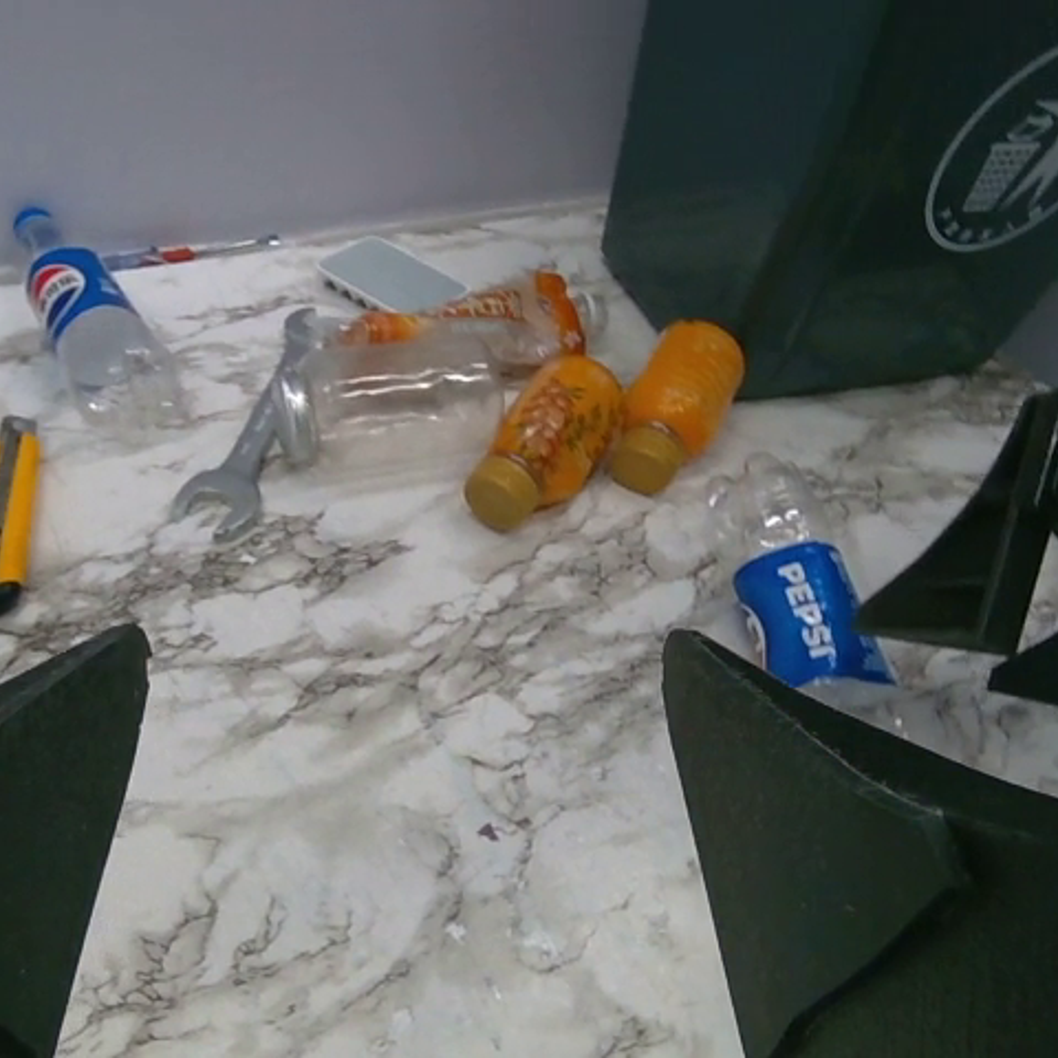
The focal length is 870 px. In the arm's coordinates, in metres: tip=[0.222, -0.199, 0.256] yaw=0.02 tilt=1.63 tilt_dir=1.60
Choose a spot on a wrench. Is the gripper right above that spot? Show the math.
Wrench: pixel (232, 486)
Spot straight below the gripper: (359, 1028)
Offset right in the image ≈ -0.093 m
Offset up in the image ≈ 0.277 m
Image right, in the arm's axes = (cos(yaw), sin(yaw)) = (cos(0.02), sin(0.02)) = (1.000, 0.020)
Image up, in the arm's axes = (-sin(yaw), cos(yaw)) = (-0.020, 1.000)
Move = offset right · image right + offset up · image up = -0.093 · (1.000, 0.020) + 0.277 · (-0.020, 1.000) = (-0.099, 0.275) m
Target = tip + move = (0.222, -0.199) + (-0.099, 0.275) = (0.123, 0.076) m
Distance to move = √((-0.099)² + 0.275²) = 0.292 m
Lined up (within 0.02 m)? 0.292 ≥ 0.02, so no
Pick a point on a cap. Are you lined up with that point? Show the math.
Cap: pixel (503, 490)
Spot straight below the gripper: (359, 1028)
Offset right in the image ≈ 0.060 m
Offset up in the image ≈ 0.262 m
Image right, in the arm's axes = (cos(yaw), sin(yaw)) = (cos(0.02), sin(0.02)) = (1.000, 0.020)
Image up, in the arm's axes = (-sin(yaw), cos(yaw)) = (-0.020, 1.000)
Move = offset right · image right + offset up · image up = 0.060 · (1.000, 0.020) + 0.262 · (-0.020, 1.000) = (0.055, 0.263) m
Target = tip + move = (0.222, -0.199) + (0.055, 0.263) = (0.277, 0.064) m
Distance to move = √(0.055² + 0.263²) = 0.269 m
Lined up (within 0.02 m)? 0.269 ≥ 0.02, so no
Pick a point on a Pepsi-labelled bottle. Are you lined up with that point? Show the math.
Pepsi-labelled bottle: pixel (120, 373)
Spot straight below the gripper: (359, 1028)
Offset right in the image ≈ -0.165 m
Offset up in the image ≈ 0.326 m
Image right, in the arm's axes = (cos(yaw), sin(yaw)) = (cos(0.02), sin(0.02)) = (1.000, 0.020)
Image up, in the arm's axes = (-sin(yaw), cos(yaw)) = (-0.020, 1.000)
Move = offset right · image right + offset up · image up = -0.165 · (1.000, 0.020) + 0.326 · (-0.020, 1.000) = (-0.172, 0.323) m
Target = tip + move = (0.222, -0.199) + (-0.172, 0.323) = (0.050, 0.124) m
Distance to move = √((-0.172)² + 0.323²) = 0.366 m
Lined up (within 0.02 m)? 0.366 ≥ 0.02, so no
